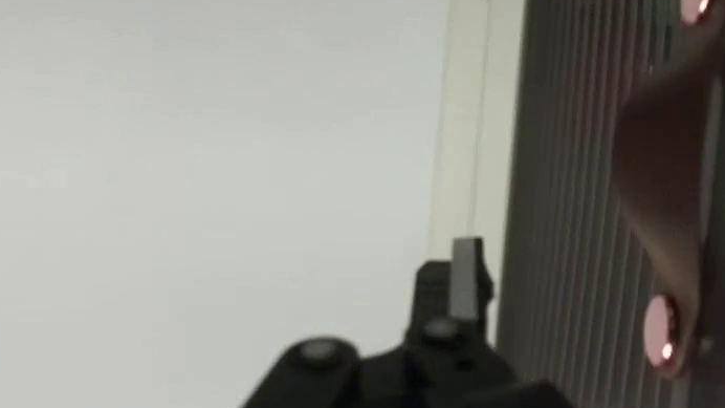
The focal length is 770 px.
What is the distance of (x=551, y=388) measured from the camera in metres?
0.100

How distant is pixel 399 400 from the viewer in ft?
0.380

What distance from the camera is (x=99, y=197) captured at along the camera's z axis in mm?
650

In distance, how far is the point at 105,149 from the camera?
65.0 cm

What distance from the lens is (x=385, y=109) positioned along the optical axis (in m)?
0.581

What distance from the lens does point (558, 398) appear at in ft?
0.321

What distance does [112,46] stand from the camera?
25.63 inches

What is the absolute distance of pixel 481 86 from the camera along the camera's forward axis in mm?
347

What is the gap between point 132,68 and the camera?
0.645 metres
